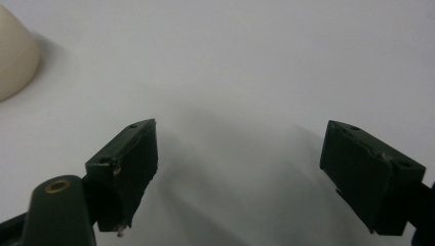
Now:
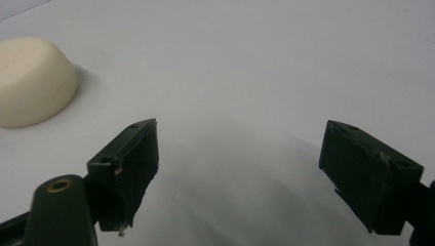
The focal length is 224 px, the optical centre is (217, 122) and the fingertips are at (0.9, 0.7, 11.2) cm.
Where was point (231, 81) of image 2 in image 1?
[223, 59]
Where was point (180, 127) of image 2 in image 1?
[167, 112]
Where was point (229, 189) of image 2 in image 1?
[227, 183]
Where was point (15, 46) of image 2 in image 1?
out of view
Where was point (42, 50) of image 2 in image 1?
out of view
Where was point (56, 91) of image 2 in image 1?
[12, 66]
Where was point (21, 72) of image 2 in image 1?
out of view
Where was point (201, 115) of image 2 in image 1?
[191, 98]
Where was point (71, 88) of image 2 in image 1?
[32, 62]
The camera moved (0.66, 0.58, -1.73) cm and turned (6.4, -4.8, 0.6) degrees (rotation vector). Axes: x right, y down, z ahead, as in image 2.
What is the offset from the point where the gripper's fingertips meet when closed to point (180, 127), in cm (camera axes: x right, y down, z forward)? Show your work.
Match in image 1: (167, 112)
Lens distortion: small
Without the rotation = (167, 112) rotated by (-6.4, 4.8, -0.6) degrees = (186, 137)
Disparity in y = 137 - 127 = 10 px
Pixels from centre = 137 - 122 = 15 px
Depth = (focal length × move down - pixels from centre × move ahead) / disparity = (224 × 0.58 - 15 × (-1.73)) / 10 = (129.92 - (-25.95)) / 10 = 155.87 / 10 = 15.6 cm
Right of the camera = (x - centre x) × depth / focal length = (180 - 217) × 15.6 / 224 = -2.6 cm
Down from the camera = (y - centre y) × depth / focal length = (127 - 122) × 15.6 / 224 = 0.3 cm
From the fingertips = (right, down, depth) - fingertips = (-2.6, 0.3, 15.6) - (0.9, 0.7, 11.2) = (-3.5, -0.4, 4.4) cm
Between the fingers? no
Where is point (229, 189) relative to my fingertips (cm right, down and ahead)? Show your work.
Match in image 1: (227, 183)
Lens distortion: small
Without the rotation = (227, 183) rotated by (-6.4, 4.8, -0.6) degrees = (247, 211)
Disparity in y = 211 - 189 = 22 px
Pixels from centre = 211 - 122 = 89 px
Depth = (focal length × move down - pixels from centre × move ahead) / disparity = (224 × 0.58 - 89 × (-1.73)) / 22 = (129.92 - (-153.97)) / 22 = 283.89 / 22 = 12.9 cm
Right of the camera = (x - centre x) × depth / focal length = (229 - 217) × 12.9 / 224 = 0.7 cm
Down from the camera = (y - centre y) × depth / focal length = (189 - 122) × 12.9 / 224 = 3.9 cm
From the fingertips = (right, down, depth) - fingertips = (0.7, 3.9, 12.9) - (0.9, 0.7, 11.2) = (-0.2, 3.2, 1.7) cm
Between the fingers? no
